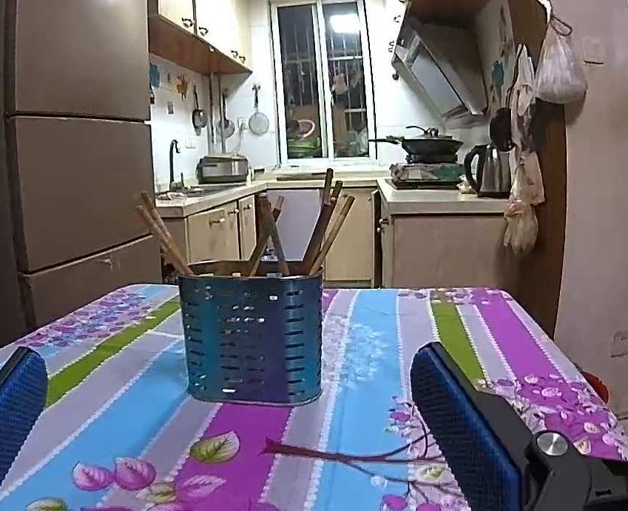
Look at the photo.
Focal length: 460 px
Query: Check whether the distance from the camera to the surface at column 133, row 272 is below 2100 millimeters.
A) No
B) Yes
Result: B) Yes
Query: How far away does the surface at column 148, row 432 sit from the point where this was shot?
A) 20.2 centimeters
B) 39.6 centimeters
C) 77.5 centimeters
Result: B) 39.6 centimeters
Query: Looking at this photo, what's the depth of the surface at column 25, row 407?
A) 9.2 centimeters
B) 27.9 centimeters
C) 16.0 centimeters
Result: A) 9.2 centimeters
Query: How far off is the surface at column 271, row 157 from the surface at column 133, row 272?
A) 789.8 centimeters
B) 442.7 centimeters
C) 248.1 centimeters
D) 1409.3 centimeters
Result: C) 248.1 centimeters
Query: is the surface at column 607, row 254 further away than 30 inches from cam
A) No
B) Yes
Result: B) Yes
